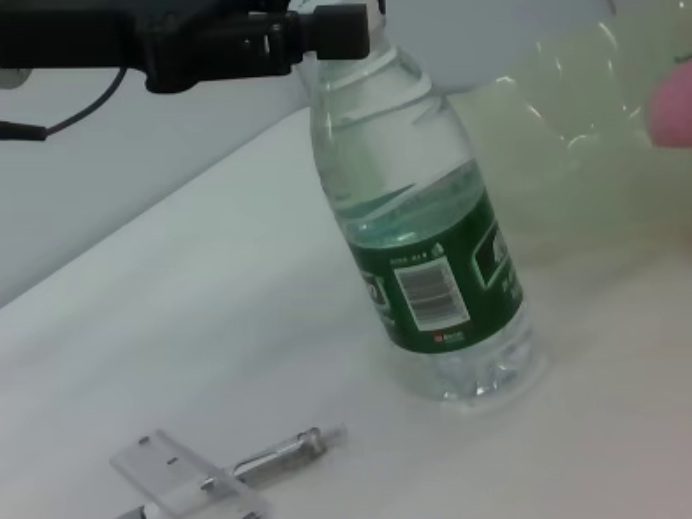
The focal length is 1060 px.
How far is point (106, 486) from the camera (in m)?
0.527
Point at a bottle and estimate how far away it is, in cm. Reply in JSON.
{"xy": [400, 175], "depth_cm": 40.9}
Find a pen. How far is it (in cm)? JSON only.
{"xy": [301, 447], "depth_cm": 46.2}
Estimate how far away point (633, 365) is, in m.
0.416
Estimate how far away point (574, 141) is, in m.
0.607
